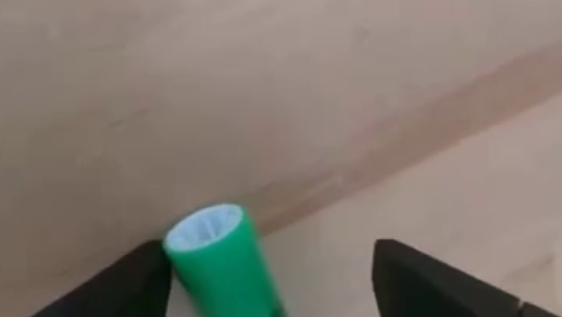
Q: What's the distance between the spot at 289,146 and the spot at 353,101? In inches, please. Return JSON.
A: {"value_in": 0.7}
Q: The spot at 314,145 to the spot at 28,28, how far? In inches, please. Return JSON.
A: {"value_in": 2.6}
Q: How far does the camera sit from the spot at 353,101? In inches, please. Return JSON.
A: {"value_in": 4.7}
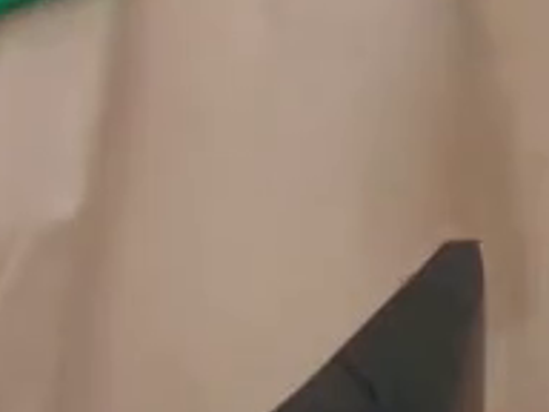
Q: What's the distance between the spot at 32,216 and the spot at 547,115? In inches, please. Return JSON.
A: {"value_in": 6.7}
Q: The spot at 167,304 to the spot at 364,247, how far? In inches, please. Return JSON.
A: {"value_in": 2.4}
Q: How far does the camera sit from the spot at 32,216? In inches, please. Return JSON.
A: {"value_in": 12.7}
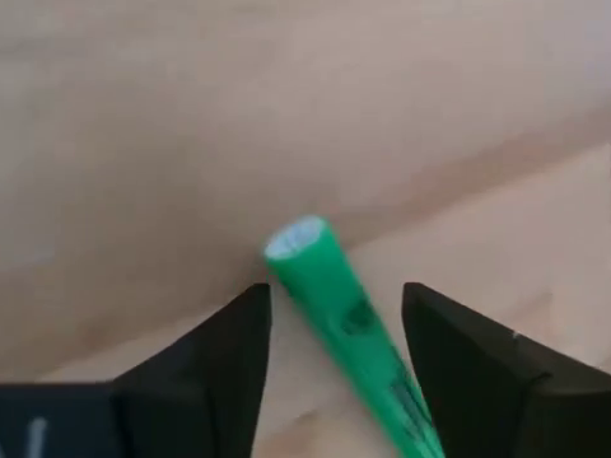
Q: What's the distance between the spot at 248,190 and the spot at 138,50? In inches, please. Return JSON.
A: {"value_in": 1.6}
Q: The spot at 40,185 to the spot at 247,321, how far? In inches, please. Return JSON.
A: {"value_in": 2.2}
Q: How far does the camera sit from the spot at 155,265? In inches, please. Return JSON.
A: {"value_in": 4.1}
